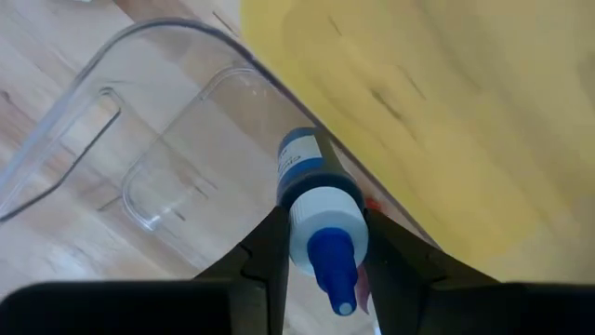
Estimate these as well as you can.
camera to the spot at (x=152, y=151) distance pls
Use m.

Somewhere near 0.210 meters.

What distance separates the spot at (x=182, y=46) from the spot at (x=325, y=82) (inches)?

~3.6 inches

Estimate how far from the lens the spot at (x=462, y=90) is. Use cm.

Roughly 19.3 centimeters.

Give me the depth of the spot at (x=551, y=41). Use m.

It's 0.183 meters away.

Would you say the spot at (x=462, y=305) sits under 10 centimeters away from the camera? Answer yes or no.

yes

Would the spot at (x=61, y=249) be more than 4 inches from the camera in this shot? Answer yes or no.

yes

